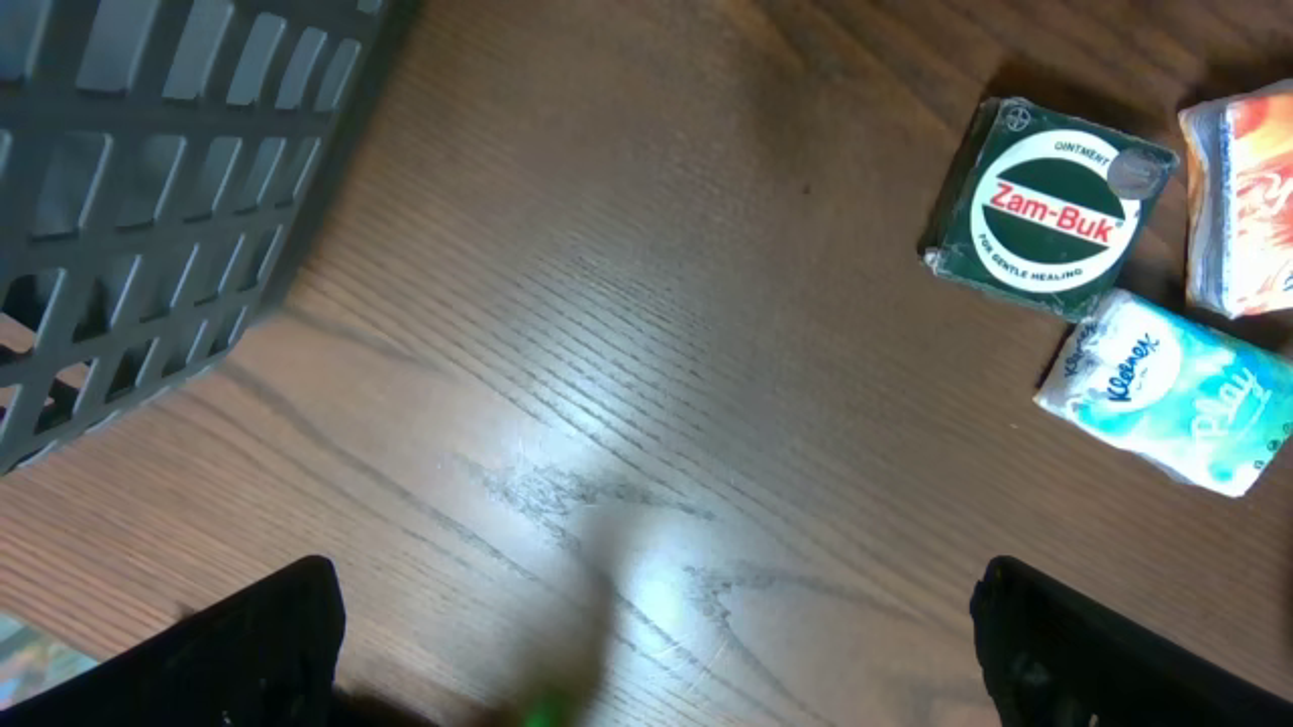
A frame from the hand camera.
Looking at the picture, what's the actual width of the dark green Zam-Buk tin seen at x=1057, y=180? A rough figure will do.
Probably around 7 cm.
